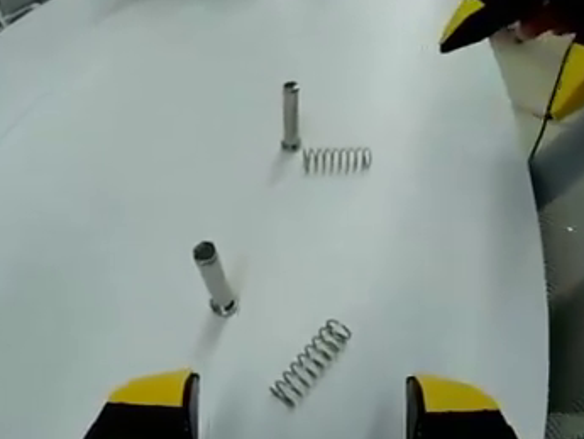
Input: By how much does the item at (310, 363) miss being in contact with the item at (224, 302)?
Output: 45 mm
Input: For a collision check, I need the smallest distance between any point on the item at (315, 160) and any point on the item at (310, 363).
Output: 120 mm
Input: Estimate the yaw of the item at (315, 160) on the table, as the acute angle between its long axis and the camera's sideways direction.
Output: 0 deg
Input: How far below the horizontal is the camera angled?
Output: 52 deg
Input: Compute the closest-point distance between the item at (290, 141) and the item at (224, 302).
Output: 133 mm
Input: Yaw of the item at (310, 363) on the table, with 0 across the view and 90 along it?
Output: 50 deg
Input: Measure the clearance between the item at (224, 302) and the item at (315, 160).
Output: 118 mm
